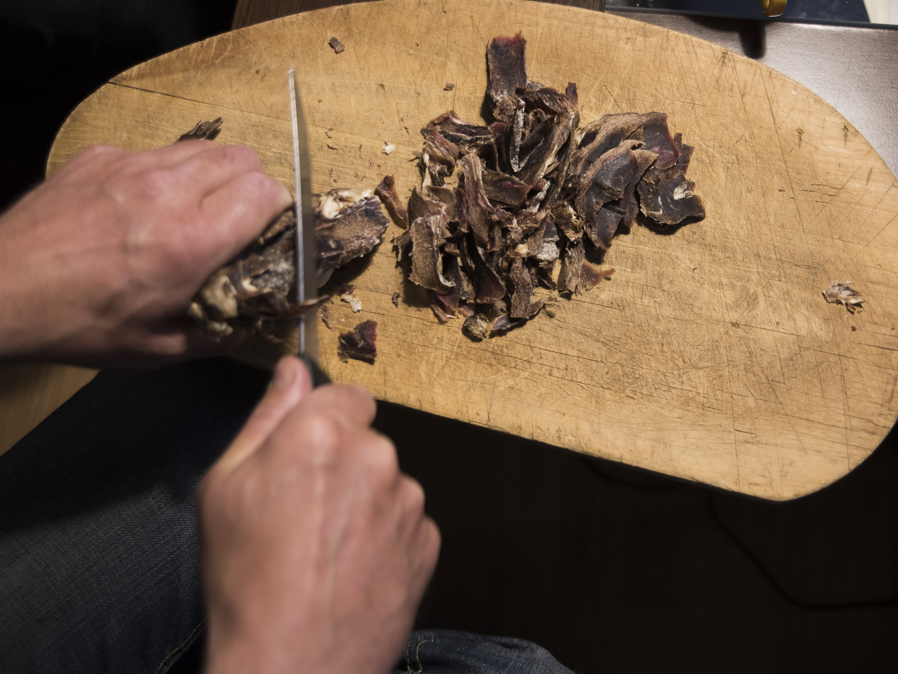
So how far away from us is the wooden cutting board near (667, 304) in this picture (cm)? 43.4 cm
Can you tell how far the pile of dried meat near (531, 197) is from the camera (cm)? 44.0 cm
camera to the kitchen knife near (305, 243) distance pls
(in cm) 37.7 cm
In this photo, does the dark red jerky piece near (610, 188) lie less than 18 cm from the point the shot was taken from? no
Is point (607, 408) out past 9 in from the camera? yes
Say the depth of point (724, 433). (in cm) 41.6 cm
